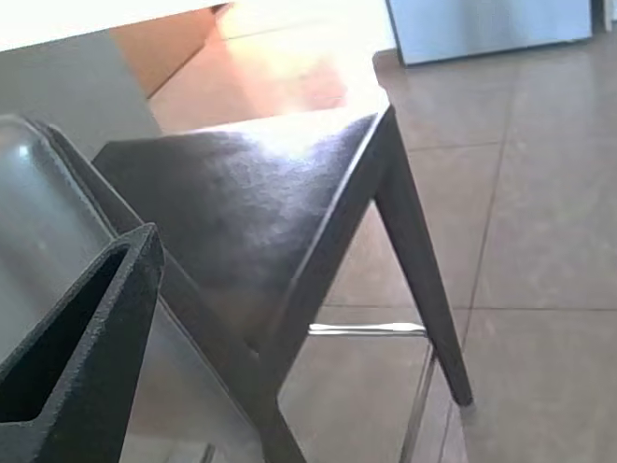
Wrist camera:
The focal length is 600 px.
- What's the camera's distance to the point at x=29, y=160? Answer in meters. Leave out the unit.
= 0.263
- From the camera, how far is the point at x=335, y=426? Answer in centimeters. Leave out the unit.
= 101.2
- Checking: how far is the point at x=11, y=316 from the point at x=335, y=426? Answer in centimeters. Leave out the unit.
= 75.3
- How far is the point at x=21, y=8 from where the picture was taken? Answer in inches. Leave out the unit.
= 10.0
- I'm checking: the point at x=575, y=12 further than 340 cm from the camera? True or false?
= False.
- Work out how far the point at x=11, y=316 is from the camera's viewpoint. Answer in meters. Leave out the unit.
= 0.348
